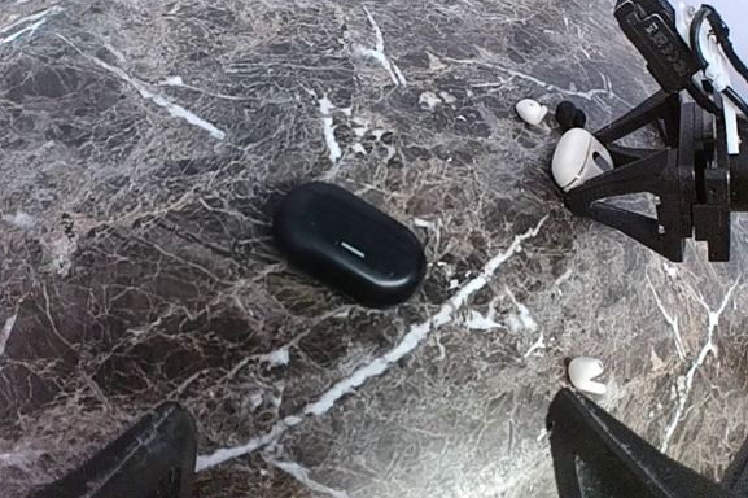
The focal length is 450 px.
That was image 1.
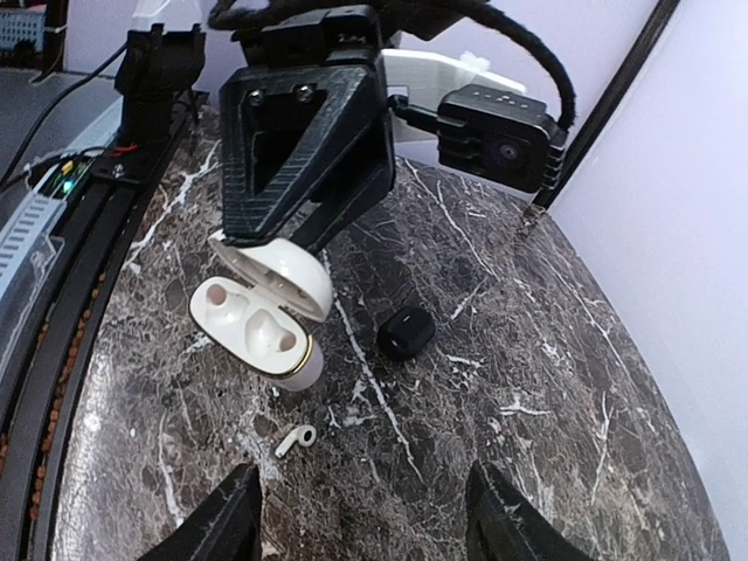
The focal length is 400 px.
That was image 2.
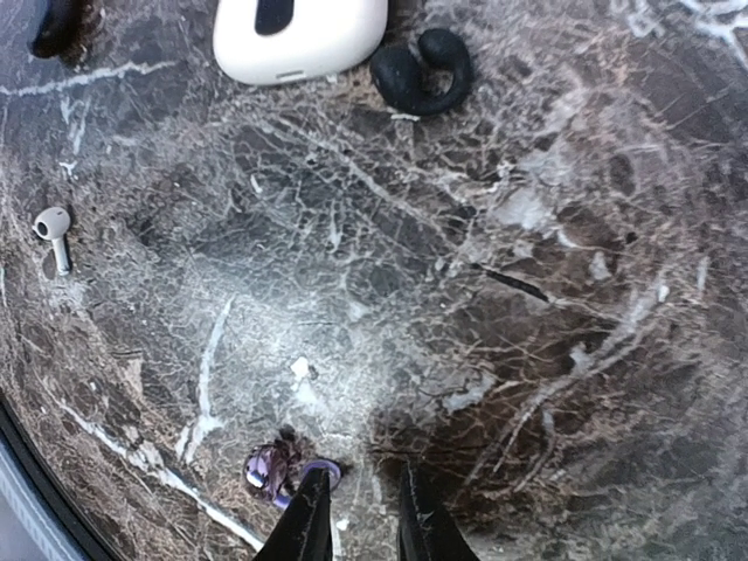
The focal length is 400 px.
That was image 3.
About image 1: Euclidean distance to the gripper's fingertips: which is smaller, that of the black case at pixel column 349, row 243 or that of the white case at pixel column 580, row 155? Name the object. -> black case
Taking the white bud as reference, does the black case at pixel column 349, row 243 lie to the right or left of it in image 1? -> left
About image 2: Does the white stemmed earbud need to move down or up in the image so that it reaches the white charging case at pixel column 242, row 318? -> up
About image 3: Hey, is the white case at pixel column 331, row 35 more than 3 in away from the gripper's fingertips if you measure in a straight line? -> Yes.
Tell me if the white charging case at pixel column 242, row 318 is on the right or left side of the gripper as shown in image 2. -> left
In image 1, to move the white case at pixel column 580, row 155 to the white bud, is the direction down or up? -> down
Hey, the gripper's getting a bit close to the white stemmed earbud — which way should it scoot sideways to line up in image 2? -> left
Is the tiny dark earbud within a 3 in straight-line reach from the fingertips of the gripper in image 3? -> No.
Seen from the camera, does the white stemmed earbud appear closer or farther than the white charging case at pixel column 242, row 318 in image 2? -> farther
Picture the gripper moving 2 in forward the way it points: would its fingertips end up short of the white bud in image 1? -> Yes.
